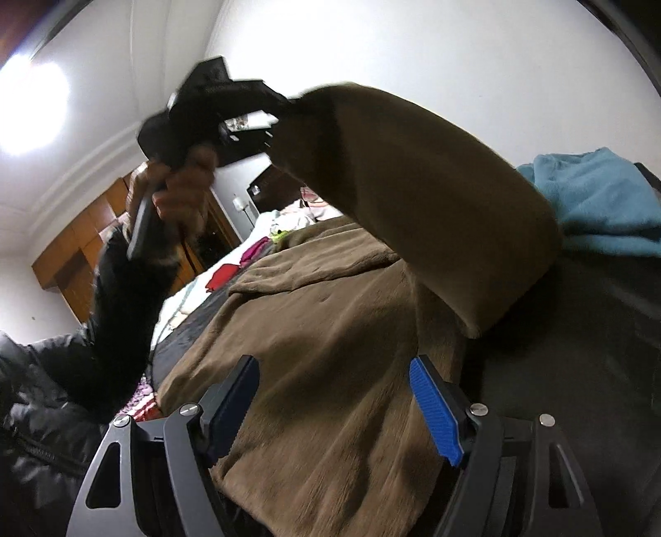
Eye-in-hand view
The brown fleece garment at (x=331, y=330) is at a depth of 0.266 m.
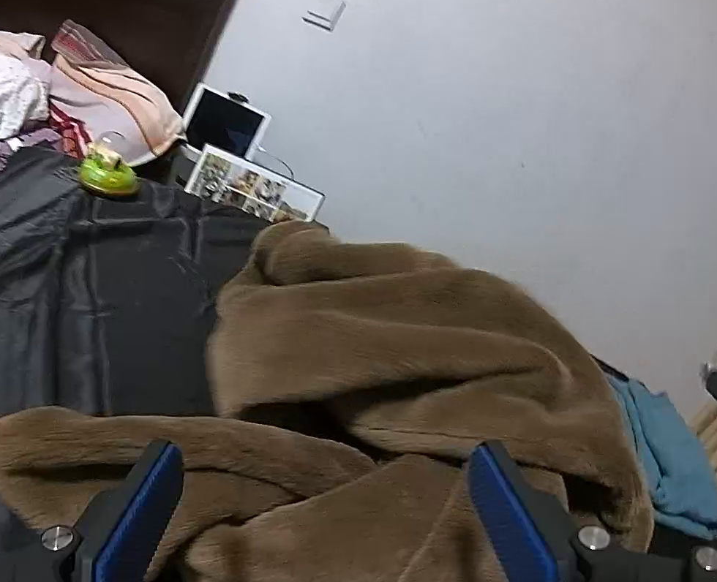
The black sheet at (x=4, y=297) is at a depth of 0.256 m.
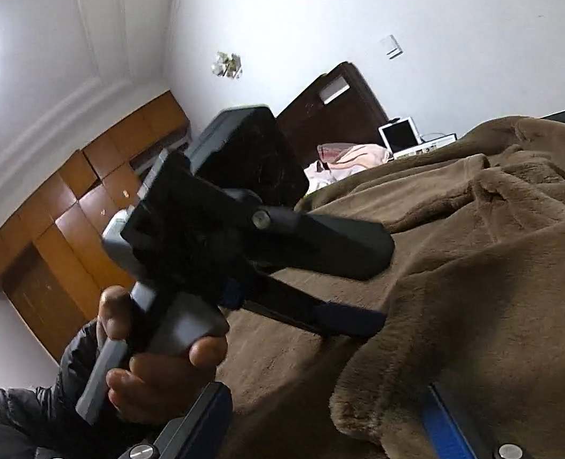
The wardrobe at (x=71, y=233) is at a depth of 3.095 m.
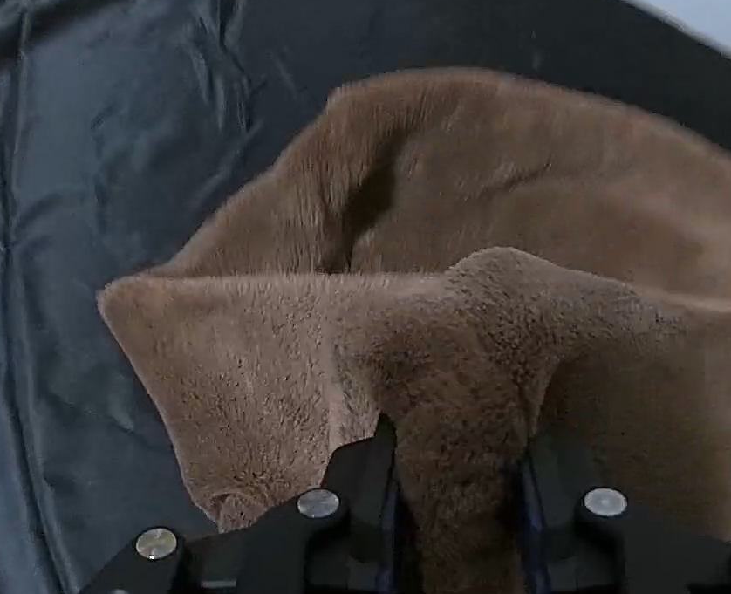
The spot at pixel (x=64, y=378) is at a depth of 0.158 m.
